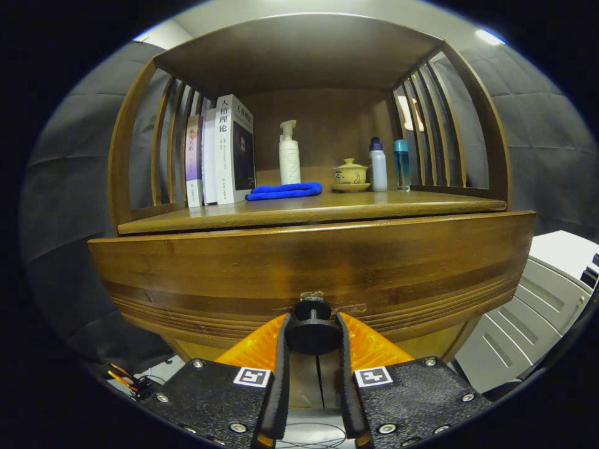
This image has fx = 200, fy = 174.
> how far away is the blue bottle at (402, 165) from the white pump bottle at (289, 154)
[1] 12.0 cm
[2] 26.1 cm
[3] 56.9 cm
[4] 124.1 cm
[2] 26.1 cm
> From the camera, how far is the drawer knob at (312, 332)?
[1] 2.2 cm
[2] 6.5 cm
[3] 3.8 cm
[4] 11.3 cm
[4] 11.3 cm
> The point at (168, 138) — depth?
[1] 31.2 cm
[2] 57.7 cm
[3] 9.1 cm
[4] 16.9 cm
[1] 31.2 cm
